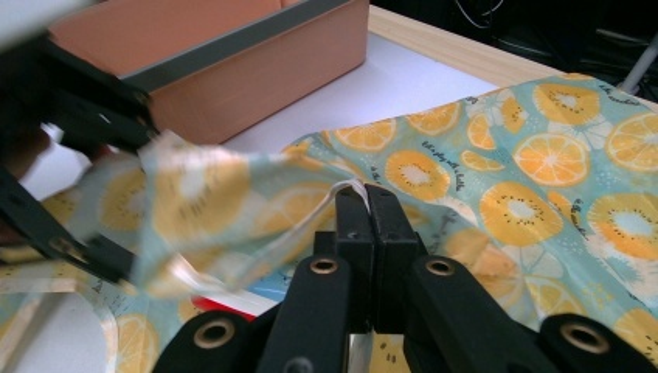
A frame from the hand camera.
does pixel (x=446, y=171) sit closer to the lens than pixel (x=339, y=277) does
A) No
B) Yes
A)
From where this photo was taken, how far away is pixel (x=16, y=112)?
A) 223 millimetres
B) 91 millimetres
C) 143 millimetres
C)
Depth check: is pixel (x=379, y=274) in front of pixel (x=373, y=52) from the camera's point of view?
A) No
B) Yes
B)
